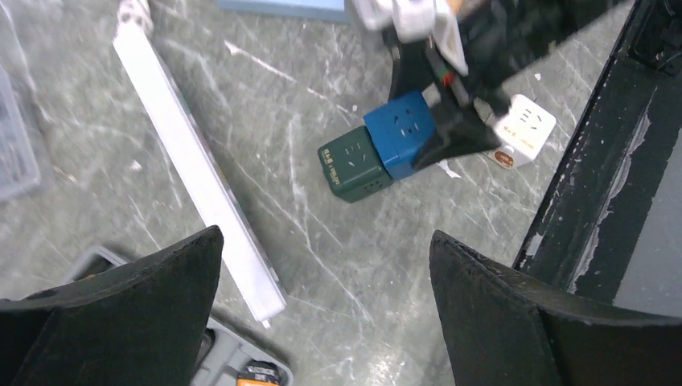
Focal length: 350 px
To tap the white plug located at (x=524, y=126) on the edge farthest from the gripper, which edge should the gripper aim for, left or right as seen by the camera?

right

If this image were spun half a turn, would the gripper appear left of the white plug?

no

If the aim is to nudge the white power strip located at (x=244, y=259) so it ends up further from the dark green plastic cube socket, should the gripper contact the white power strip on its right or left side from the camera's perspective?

right

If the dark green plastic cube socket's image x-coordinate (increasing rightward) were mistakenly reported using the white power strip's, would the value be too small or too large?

too small

